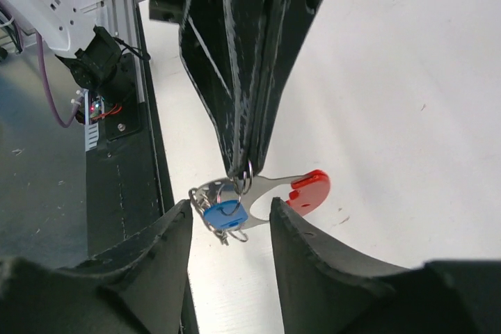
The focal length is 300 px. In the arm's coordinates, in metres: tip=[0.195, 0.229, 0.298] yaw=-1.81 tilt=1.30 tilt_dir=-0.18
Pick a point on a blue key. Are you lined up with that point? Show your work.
Blue key: at (217, 209)
Spot straight below the gripper: (238, 215)
Error right in the picture ≈ -0.011 m
Error up in the picture ≈ 0.003 m
Picture right, in the arm's axes = (cos(yaw), sin(yaw)) = (cos(-1.81), sin(-1.81)) = (-0.237, -0.972)
Picture up, in the arm's axes = (-sin(yaw), cos(yaw)) = (0.972, -0.237)
Move = error right × picture right + error up × picture up = -0.011 × (-0.237, -0.972) + 0.003 × (0.972, -0.237) = (0.006, 0.010) m
New position = tip + move = (0.195, 0.229) + (0.006, 0.010) = (0.201, 0.239) m
Length of the move = √(0.006² + 0.010²) = 0.012 m
Lined up (within 0.02 m)? 0.012 < 0.02, so yes
